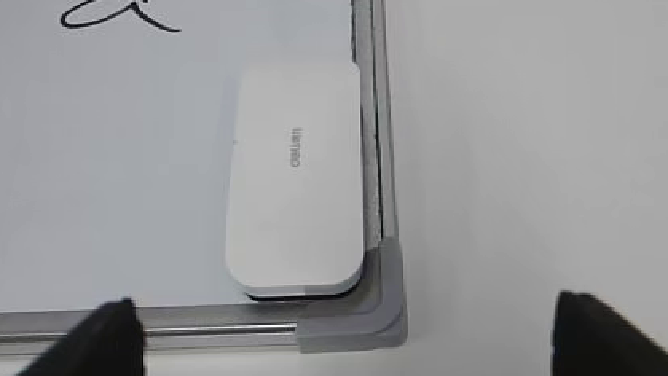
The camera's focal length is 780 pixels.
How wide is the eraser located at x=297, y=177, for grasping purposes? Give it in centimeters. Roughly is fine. 6 cm
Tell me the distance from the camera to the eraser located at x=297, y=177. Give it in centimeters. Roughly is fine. 35 cm
